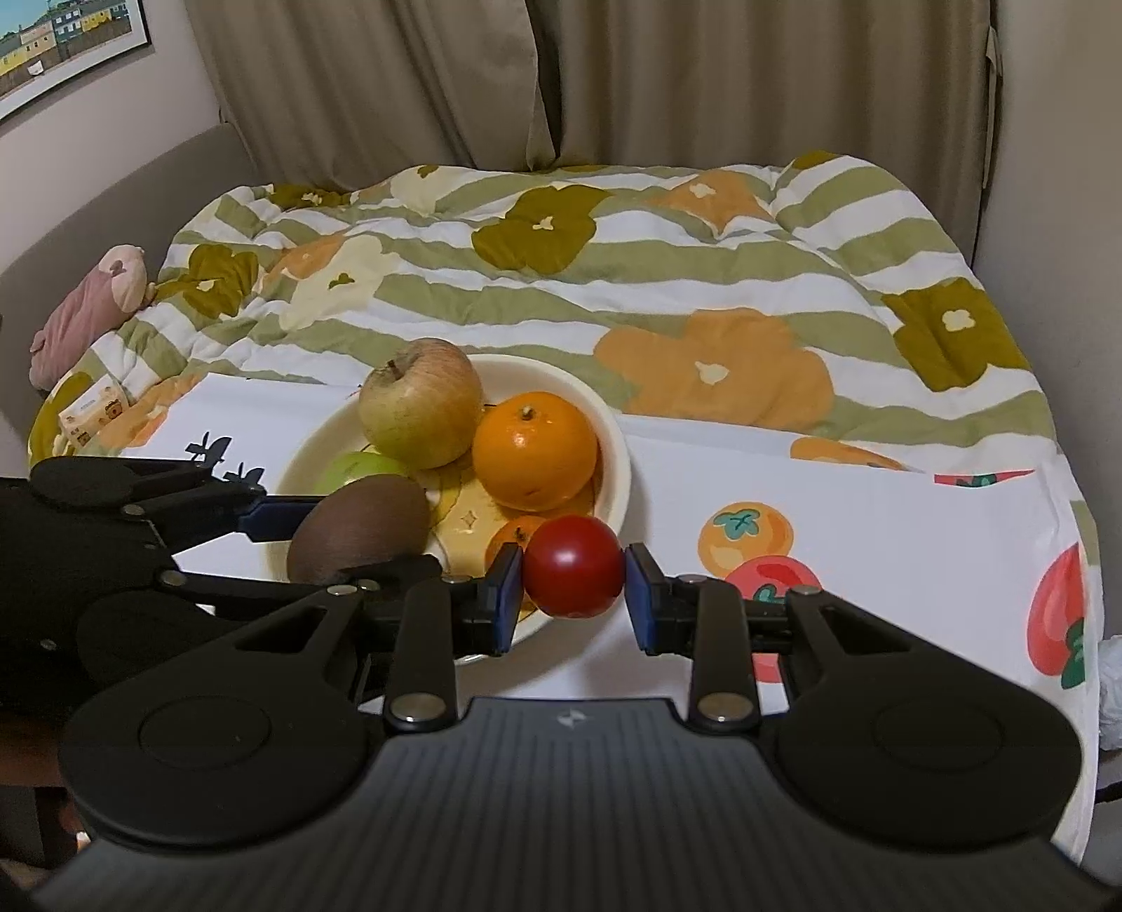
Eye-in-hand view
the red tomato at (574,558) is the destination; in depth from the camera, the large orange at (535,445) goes closer
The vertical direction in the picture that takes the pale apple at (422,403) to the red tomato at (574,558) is down.
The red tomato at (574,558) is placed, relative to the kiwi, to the right in this shot.
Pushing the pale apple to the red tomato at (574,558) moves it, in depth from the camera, closer
